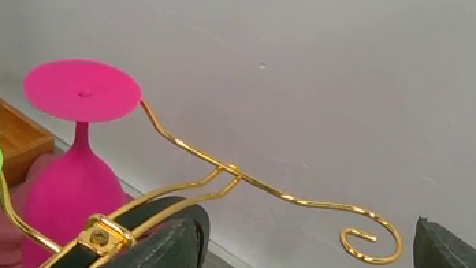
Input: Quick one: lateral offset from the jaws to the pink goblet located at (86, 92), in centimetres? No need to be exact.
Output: 15 centimetres to the left
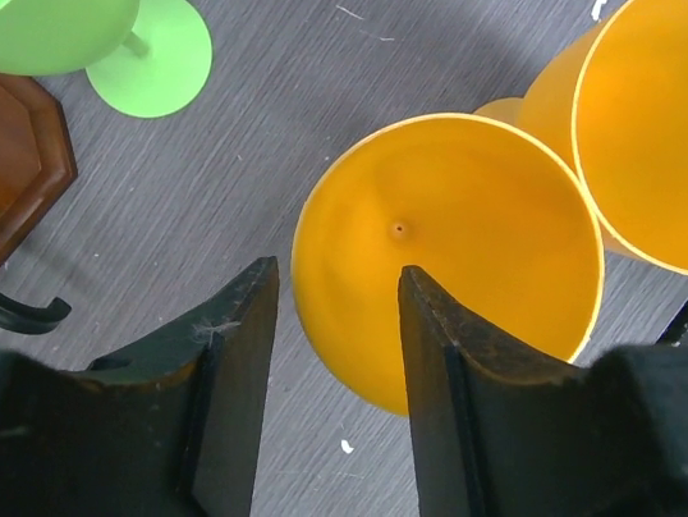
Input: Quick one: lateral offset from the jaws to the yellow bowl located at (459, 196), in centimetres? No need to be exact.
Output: 5 centimetres to the right
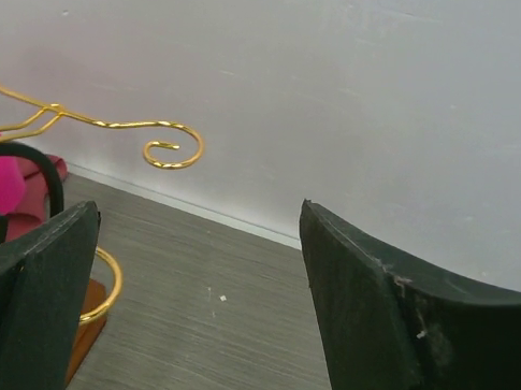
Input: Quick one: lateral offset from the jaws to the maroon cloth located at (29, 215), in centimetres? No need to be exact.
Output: 22 centimetres to the left
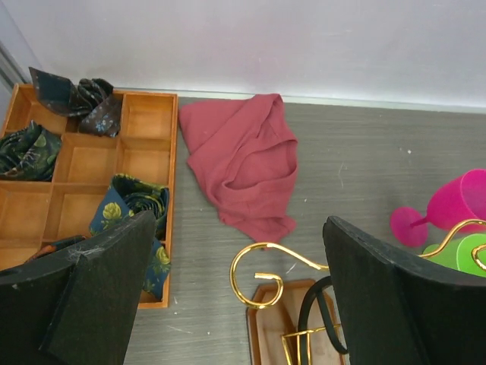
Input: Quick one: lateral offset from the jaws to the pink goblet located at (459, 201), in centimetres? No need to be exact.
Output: 29 centimetres to the right
